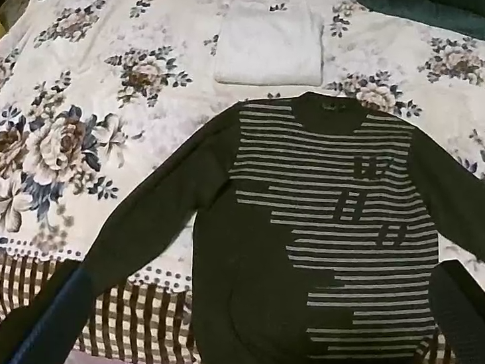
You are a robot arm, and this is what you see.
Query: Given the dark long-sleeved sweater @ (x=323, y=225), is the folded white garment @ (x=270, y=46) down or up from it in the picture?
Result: Up.
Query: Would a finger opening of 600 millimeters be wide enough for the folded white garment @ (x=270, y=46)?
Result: Yes.
